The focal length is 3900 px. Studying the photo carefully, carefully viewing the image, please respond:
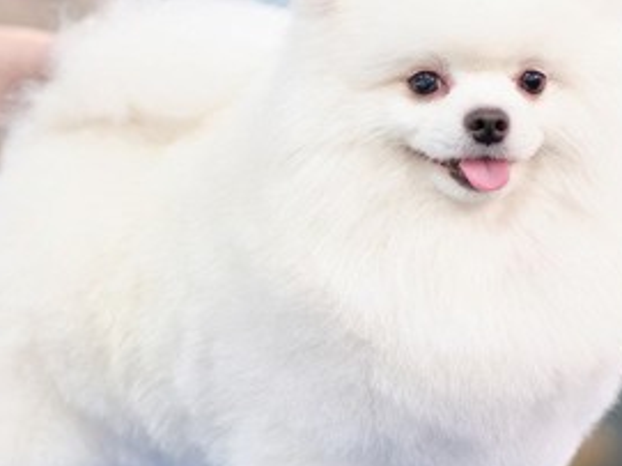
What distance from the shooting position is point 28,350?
286 centimetres

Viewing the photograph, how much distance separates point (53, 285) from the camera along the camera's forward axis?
2.84m

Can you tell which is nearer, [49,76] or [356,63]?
[356,63]

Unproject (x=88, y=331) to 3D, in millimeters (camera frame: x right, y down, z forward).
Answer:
(-160, 71, 2799)

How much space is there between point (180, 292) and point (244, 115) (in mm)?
134

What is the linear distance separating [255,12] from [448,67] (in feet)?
1.82

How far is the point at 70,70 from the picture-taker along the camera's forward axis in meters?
3.00

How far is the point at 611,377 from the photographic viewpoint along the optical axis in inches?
103

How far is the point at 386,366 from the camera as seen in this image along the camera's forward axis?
249 centimetres

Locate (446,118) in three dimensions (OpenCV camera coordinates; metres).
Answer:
(0.09, -0.07, 2.45)

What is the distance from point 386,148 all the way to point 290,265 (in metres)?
0.10

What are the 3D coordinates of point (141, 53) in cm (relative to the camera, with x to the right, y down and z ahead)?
(-13, -13, 294)

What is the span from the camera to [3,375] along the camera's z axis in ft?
9.42

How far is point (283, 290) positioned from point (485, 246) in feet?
0.44

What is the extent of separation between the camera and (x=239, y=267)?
2597 millimetres

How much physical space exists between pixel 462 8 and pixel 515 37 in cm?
4

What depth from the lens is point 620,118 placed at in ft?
8.47

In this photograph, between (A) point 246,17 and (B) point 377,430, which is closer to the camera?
(B) point 377,430

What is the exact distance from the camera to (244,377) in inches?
103

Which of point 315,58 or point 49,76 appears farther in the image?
point 49,76

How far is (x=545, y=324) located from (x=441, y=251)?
3.2 inches
